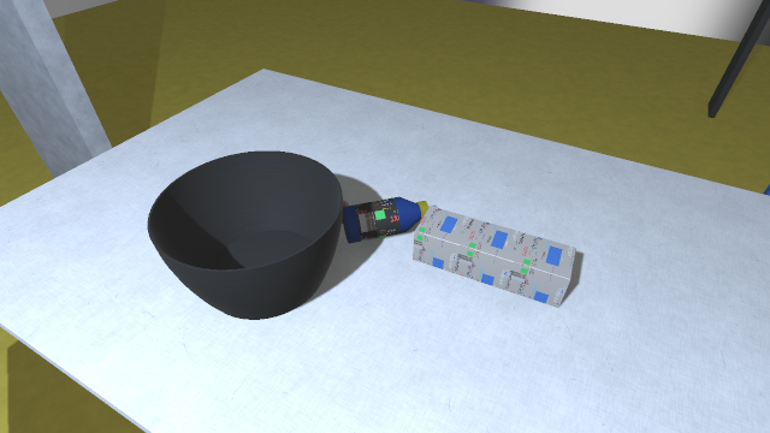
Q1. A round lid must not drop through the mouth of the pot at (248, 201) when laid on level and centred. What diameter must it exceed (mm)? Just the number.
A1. 225

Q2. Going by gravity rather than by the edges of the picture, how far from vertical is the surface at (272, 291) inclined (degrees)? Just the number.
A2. 12

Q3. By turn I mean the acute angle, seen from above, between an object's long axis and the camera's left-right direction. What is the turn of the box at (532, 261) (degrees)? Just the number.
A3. 25

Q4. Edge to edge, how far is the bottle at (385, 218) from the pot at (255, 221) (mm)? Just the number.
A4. 21

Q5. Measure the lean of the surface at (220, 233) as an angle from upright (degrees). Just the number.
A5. 21

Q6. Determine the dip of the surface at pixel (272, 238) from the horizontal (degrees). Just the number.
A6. 0

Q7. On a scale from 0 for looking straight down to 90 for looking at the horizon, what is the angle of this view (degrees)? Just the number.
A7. 49

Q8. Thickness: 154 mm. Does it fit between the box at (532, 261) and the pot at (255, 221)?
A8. no

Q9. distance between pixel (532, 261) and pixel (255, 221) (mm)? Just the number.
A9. 406

